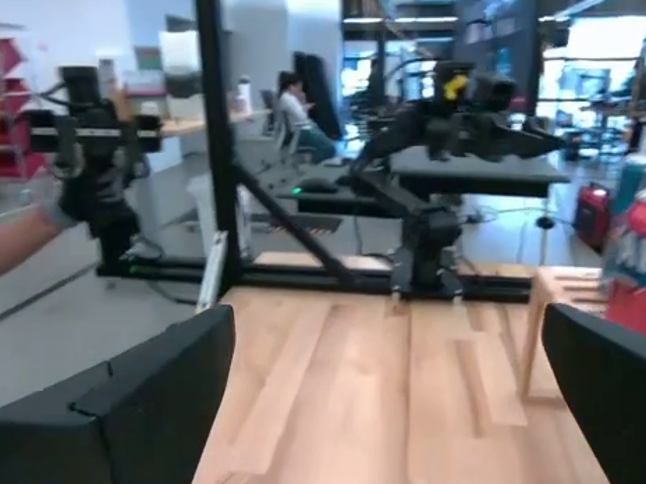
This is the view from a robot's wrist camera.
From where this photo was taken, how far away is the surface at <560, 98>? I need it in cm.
471.7 centimeters
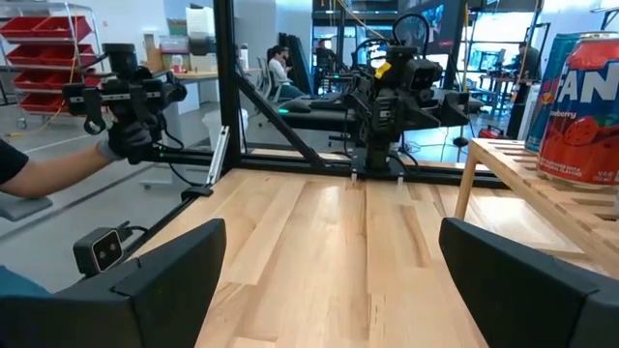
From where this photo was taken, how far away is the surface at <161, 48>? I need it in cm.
270.7 centimeters
